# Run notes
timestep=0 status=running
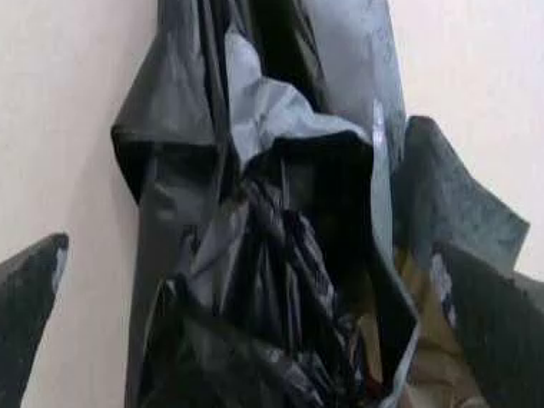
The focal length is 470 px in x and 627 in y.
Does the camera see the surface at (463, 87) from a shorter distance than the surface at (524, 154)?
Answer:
Yes
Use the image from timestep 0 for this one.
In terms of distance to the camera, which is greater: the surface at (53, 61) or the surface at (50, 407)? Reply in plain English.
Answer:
I think the surface at (50, 407).
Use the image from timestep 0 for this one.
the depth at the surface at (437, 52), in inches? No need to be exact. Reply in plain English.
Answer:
The camera is 22 inches from the surface at (437, 52).
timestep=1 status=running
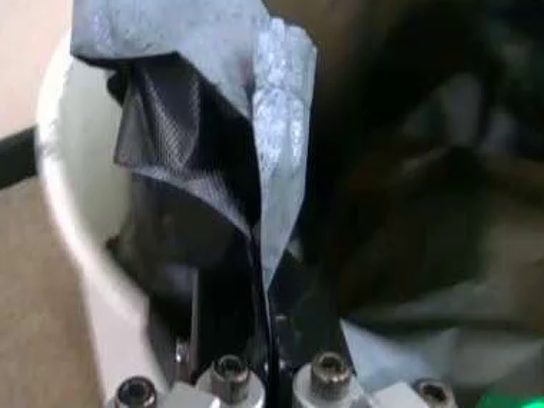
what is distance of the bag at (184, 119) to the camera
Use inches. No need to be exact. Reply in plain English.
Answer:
Estimated at 4 inches.
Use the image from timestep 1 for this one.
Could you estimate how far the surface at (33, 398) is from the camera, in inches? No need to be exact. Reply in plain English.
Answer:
Approximately 16 inches.
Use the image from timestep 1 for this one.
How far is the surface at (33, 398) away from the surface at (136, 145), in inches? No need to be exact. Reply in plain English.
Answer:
roughly 15 inches
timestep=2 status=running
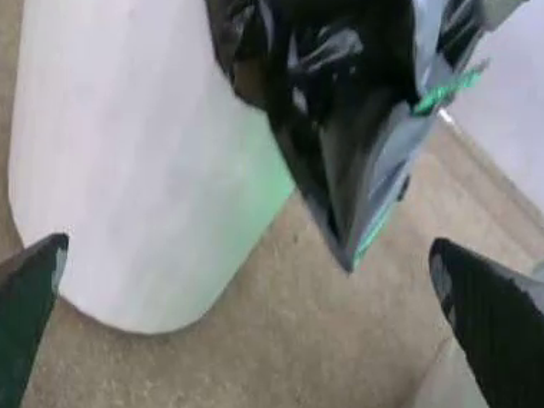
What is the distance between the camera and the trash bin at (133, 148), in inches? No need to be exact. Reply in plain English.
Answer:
Depth: 10 inches.
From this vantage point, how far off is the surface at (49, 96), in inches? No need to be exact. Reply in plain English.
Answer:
11 inches.
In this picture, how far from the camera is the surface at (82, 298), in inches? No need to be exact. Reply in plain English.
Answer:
Somewhere near 13 inches.
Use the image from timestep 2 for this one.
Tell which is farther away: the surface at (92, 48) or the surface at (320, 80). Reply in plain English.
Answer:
The surface at (92, 48) sits farther back.
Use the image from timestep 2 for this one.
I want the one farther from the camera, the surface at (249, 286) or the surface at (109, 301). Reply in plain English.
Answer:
The farther one is the surface at (249, 286).
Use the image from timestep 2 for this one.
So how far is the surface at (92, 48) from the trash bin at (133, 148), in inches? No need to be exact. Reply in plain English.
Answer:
About 2 inches apart.
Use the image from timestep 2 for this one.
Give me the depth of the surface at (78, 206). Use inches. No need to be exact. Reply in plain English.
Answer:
Maybe 11 inches.
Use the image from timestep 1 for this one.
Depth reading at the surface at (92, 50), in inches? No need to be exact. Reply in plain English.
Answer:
Around 5 inches.
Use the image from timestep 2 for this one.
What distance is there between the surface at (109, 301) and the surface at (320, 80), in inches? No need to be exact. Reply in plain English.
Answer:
I get 8 inches.
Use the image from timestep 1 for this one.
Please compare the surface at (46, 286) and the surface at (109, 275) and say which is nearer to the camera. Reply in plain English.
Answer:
The nearer one is the surface at (109, 275).
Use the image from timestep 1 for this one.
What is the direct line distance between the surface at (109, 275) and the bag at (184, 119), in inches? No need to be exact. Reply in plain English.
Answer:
About 5 inches.
